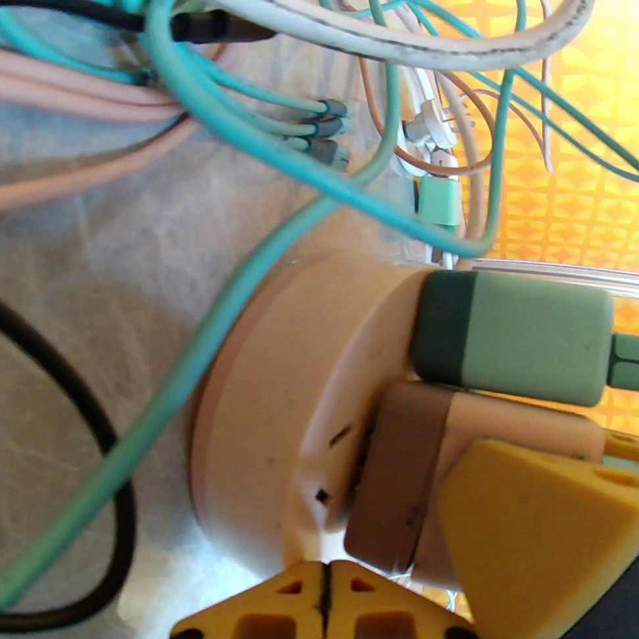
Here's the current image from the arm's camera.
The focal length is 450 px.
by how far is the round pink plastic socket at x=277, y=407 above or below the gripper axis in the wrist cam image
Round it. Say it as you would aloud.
Four centimetres up

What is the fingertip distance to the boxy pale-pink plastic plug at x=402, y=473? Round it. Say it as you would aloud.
Three centimetres

